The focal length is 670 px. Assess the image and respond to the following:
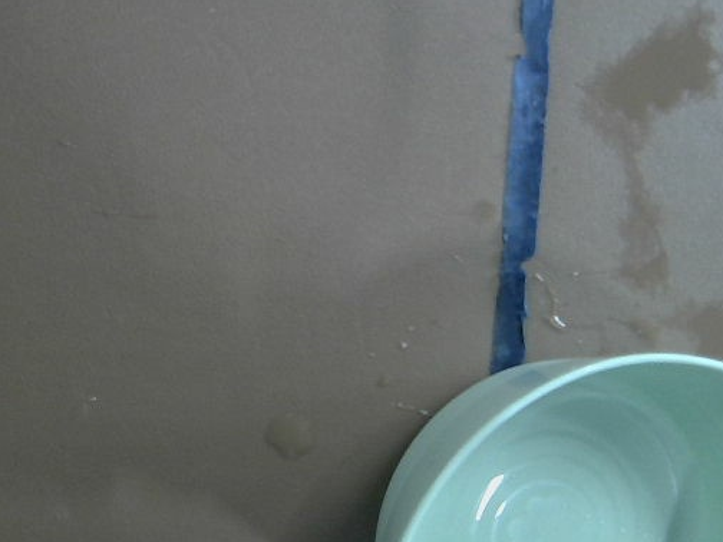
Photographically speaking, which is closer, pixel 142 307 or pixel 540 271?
pixel 142 307

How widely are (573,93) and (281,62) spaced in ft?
0.26

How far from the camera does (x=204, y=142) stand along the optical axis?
0.534 ft

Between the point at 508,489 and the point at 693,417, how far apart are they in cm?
5.2

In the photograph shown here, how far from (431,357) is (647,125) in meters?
0.09

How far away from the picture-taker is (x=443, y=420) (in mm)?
174

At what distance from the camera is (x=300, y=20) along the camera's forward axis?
0.17m

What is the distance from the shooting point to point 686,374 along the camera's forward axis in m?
0.17

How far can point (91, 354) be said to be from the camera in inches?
6.37

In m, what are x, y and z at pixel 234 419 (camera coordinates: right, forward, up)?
(-0.032, 0.171, -0.038)

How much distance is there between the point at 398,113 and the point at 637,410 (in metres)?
0.10

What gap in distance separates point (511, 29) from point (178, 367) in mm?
123

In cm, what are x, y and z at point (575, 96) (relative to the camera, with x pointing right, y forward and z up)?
(5.8, 18.1, 4.7)

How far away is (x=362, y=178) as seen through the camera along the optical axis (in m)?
0.17

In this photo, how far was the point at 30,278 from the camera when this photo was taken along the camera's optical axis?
0.16 meters

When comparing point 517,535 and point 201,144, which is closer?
point 201,144

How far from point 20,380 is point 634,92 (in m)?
0.18

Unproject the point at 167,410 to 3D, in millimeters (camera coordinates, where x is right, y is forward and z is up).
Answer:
(-49, 167, -35)

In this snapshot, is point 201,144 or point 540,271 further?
point 540,271

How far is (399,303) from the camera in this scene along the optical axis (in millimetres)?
177

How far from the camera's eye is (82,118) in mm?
156
